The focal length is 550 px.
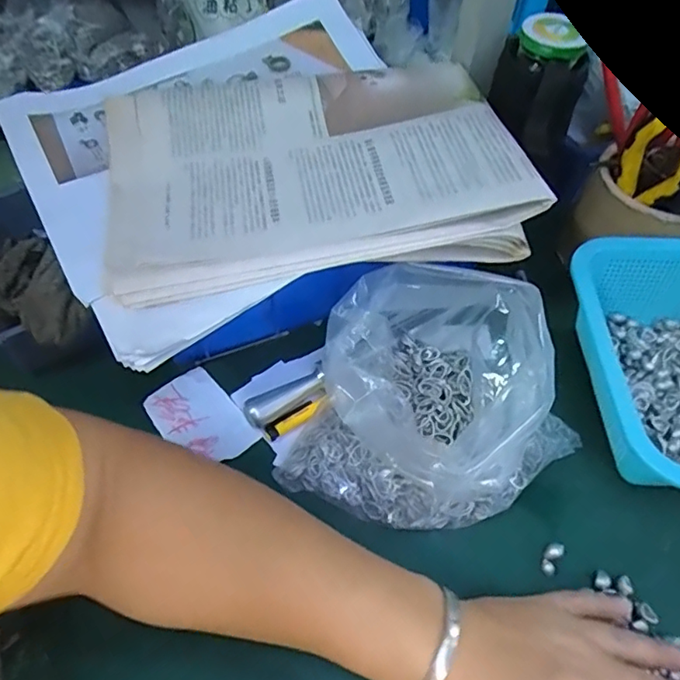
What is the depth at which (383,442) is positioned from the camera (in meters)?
0.359

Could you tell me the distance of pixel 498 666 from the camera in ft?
0.851

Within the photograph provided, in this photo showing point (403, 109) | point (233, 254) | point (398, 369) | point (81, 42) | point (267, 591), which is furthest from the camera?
point (81, 42)

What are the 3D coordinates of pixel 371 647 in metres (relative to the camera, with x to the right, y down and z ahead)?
(0.015, 0.147, 0.265)

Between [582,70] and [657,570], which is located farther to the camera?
[582,70]

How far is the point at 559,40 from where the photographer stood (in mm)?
386

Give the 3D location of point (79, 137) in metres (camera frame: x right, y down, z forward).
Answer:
(-0.198, -0.154, 0.419)

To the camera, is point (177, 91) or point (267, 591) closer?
point (267, 591)

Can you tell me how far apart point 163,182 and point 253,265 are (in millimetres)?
102

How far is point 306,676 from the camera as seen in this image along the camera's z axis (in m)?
0.302

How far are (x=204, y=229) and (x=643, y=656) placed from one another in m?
0.352

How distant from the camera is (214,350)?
0.418 metres

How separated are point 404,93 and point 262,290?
0.211 metres

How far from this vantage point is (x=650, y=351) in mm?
428

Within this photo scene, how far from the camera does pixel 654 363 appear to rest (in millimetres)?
419

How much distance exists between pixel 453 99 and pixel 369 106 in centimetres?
6.3

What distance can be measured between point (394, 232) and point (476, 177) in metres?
0.068

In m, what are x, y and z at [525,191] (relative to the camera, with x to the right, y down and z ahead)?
(0.116, -0.093, 0.346)

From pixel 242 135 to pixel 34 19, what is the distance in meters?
1.737

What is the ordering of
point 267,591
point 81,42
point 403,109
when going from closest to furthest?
point 267,591
point 403,109
point 81,42

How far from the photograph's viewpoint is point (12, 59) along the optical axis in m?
1.763

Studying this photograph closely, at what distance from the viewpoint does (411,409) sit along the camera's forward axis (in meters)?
0.358

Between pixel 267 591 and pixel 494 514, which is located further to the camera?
pixel 494 514
